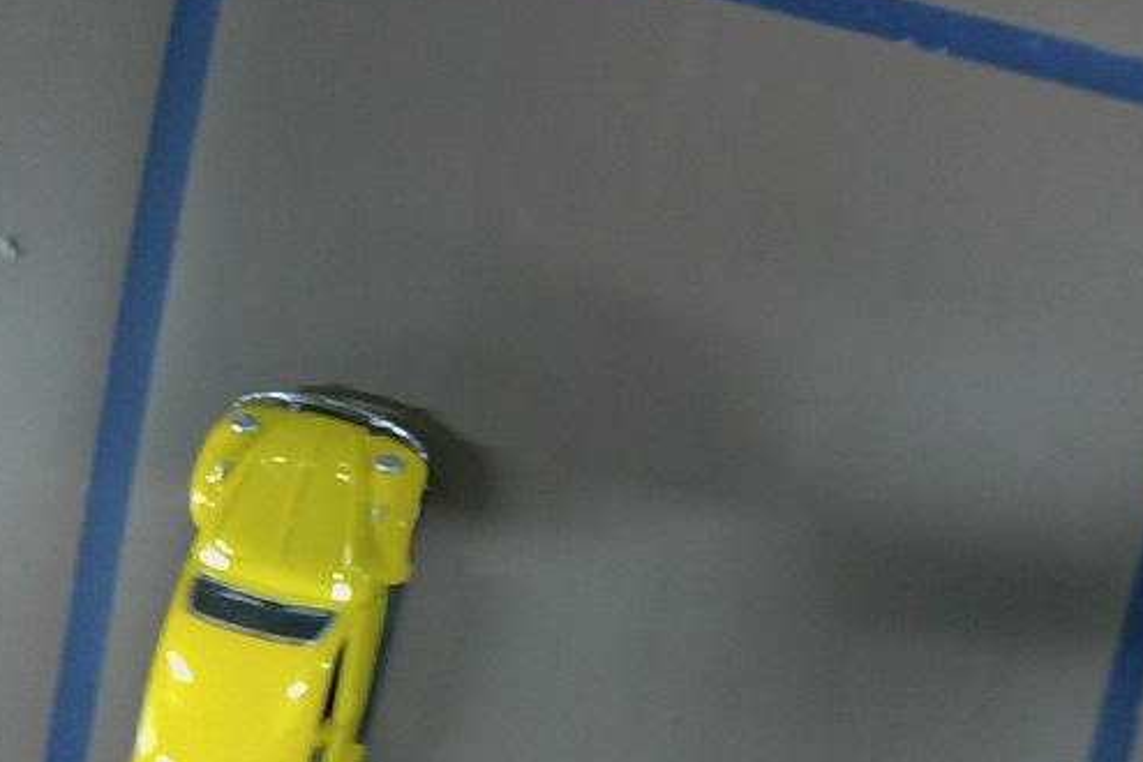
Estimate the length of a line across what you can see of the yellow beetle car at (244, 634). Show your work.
Real size ≈ 4.3 cm
Opposite edges: (166, 617), (374, 662)
Size in the image = sqrt((374 - 166)^2 + (662 - 617)^2) = 213 px
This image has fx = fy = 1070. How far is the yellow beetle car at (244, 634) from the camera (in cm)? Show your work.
Depth = focal length * real size / size in the image = 1070 * 4.3 / 213 = 21.6 cm
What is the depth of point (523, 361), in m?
0.242
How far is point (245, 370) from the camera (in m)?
0.242
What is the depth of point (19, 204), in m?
0.238
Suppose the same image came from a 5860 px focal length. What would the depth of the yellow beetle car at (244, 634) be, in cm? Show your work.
Depth = focal length * real size / size in the image = 5860 * 4.3 / 213 = 118.3 cm
